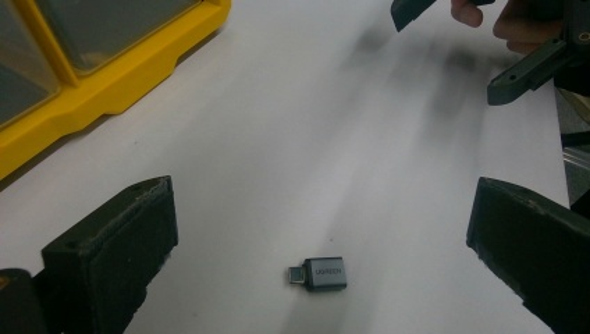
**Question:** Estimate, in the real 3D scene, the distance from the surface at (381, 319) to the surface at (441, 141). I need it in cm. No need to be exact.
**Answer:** 14 centimeters.

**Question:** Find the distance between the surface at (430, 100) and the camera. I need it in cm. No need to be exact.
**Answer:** 24 centimeters.

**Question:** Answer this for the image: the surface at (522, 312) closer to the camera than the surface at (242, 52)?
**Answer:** Yes.

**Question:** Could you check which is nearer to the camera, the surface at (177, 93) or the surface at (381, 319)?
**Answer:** The surface at (381, 319).

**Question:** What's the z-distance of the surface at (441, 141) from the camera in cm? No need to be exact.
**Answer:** 22 centimeters.

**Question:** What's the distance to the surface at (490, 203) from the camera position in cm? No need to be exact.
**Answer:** 8 centimeters.

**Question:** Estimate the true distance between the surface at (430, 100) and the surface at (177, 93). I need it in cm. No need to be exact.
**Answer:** 19 centimeters.

